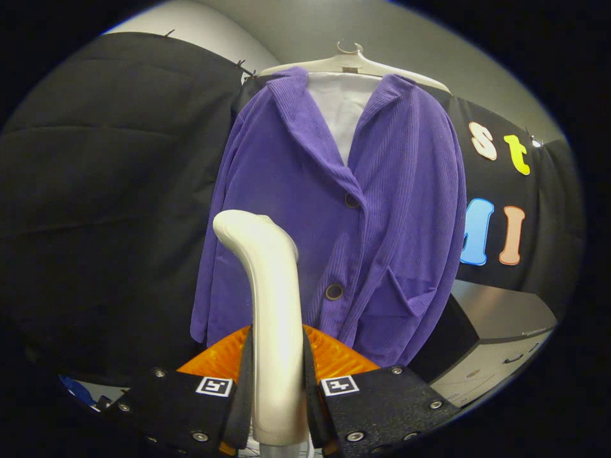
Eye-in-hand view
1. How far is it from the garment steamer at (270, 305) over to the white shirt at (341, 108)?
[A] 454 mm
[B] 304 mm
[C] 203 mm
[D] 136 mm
B
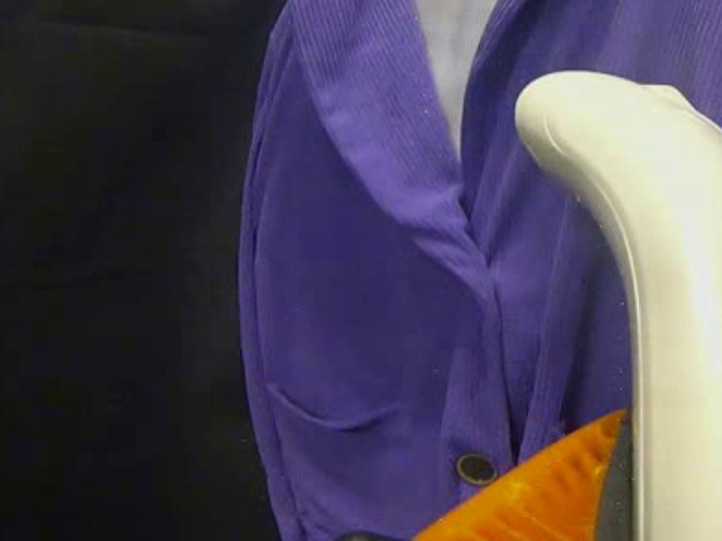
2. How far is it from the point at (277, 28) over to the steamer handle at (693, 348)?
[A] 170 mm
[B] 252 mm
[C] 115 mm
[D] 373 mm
D
